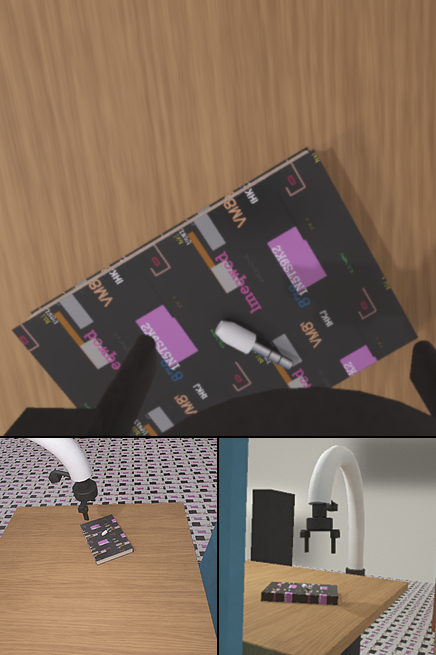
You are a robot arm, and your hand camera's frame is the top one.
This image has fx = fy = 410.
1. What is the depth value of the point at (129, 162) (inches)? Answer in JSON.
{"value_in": 10.2}
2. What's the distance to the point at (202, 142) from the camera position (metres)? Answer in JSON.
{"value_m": 0.255}
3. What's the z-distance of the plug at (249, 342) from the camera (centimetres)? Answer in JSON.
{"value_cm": 24.5}
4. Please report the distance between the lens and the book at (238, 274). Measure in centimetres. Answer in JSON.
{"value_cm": 24.8}
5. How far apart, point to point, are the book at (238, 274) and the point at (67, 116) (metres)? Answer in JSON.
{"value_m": 0.139}
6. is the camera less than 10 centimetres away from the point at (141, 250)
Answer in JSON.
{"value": false}
